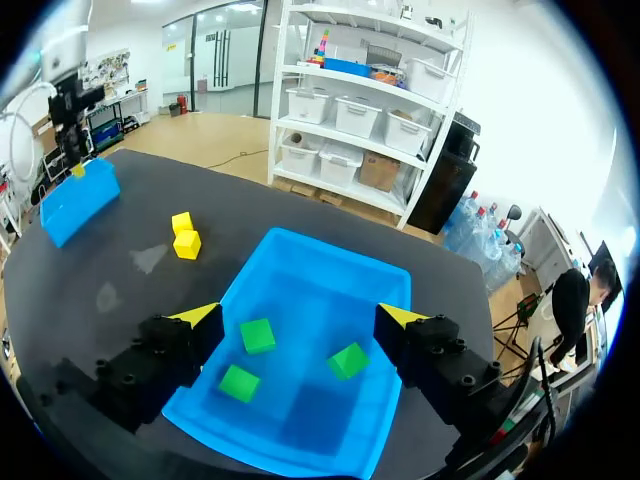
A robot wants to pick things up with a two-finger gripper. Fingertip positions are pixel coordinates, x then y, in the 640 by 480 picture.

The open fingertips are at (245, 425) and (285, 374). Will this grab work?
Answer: No

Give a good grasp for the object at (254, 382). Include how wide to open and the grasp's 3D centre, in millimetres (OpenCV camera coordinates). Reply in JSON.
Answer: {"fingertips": [[219, 372], [266, 396]], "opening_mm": 54, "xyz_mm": [-66, 153, 166]}

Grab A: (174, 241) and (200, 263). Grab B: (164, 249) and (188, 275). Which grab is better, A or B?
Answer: A

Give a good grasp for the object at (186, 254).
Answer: [[172, 249], [204, 253]]

